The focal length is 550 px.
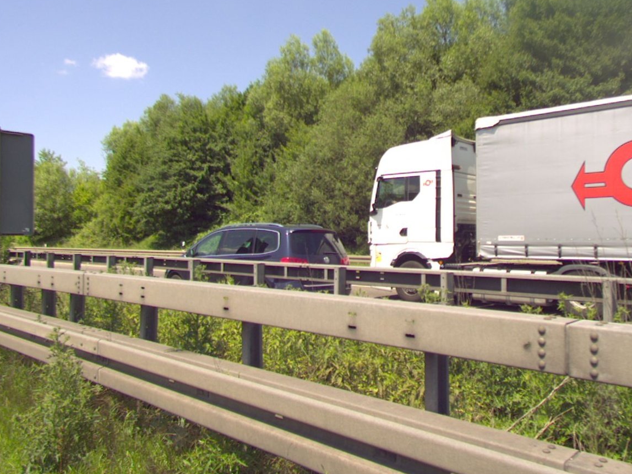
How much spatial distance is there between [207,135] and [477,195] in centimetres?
3611

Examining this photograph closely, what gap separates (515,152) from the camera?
10866mm

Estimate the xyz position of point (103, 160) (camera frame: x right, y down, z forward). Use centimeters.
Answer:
(-2514, -885, 6701)

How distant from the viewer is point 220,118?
4353cm

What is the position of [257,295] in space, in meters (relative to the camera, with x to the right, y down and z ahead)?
(-0.76, 0.75, 7.32)

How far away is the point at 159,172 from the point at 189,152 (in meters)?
2.91

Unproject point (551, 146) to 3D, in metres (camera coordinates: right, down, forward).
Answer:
(5.60, -2.07, 12.61)

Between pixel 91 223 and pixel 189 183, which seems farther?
pixel 91 223

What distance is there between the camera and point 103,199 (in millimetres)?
66226

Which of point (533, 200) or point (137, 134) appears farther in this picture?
point (137, 134)

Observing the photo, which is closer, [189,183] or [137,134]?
[189,183]

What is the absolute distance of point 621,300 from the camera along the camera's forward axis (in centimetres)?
352

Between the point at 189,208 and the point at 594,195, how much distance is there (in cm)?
3629

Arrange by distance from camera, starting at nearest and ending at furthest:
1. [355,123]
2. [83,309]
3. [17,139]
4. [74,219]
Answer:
[83,309] → [17,139] → [355,123] → [74,219]

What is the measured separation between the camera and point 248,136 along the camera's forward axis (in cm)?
4233

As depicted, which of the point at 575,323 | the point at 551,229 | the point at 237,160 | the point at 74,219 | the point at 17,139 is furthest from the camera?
the point at 74,219

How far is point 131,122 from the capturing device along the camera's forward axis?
69.6 meters

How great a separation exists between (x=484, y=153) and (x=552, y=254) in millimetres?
3169

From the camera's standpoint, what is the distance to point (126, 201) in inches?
1988

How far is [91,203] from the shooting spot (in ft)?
226

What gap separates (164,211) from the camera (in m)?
42.5

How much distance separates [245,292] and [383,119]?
2391 cm

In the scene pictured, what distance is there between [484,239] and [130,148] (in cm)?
5395
